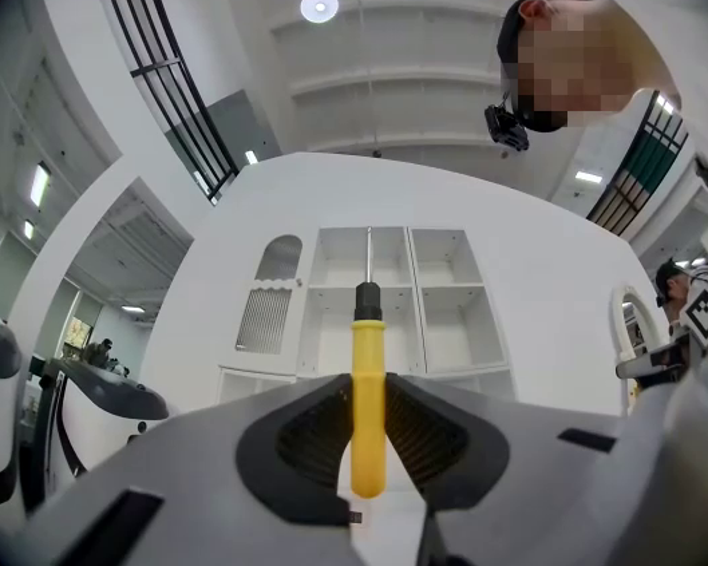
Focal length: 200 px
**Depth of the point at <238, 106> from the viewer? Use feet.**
9.3 feet

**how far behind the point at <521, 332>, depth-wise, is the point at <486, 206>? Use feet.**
1.5 feet

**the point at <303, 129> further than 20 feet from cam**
No

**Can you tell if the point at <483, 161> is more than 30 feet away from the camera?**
No

